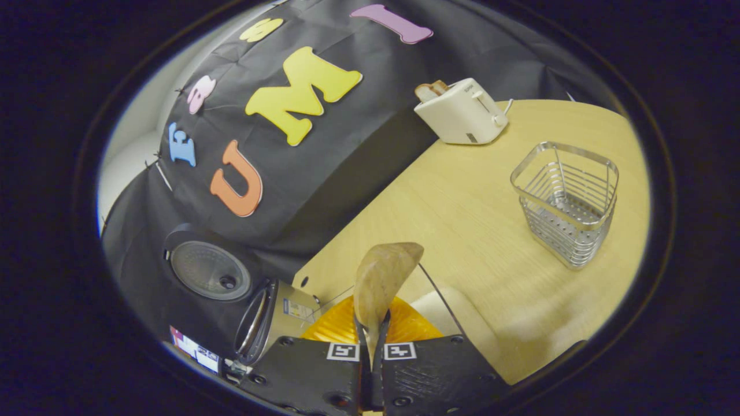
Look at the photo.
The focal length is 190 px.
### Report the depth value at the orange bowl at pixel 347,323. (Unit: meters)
Its depth is about 0.098 meters.

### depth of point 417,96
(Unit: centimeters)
The depth is 41.7 centimeters.

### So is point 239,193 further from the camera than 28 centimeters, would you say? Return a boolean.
true

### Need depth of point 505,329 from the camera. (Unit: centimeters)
Maybe 12.9 centimeters.

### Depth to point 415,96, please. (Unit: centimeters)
About 46.1 centimeters from the camera.

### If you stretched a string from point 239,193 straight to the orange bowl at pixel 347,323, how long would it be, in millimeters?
I get 858 millimeters.

